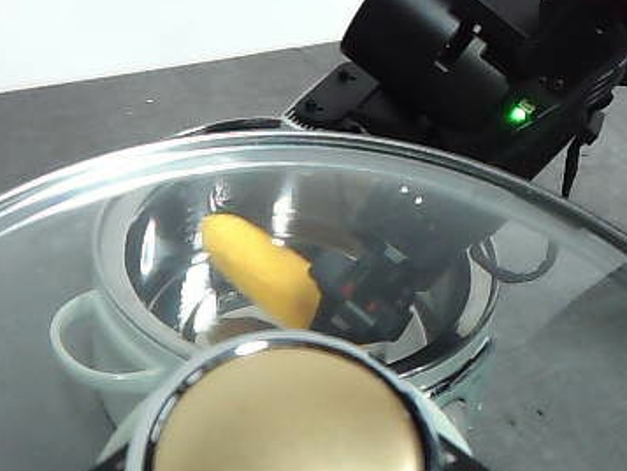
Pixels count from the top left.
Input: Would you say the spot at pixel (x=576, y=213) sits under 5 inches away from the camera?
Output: No.
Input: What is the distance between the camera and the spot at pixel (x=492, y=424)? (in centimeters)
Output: It's 52.4 centimeters away.
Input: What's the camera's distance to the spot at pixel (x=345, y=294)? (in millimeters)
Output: The depth is 210 millimeters.
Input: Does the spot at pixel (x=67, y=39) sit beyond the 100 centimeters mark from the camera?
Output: No.
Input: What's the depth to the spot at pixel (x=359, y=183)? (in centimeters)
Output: I'd estimate 20.3 centimeters.
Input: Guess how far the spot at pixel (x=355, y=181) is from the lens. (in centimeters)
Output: 20.3 centimeters from the camera.
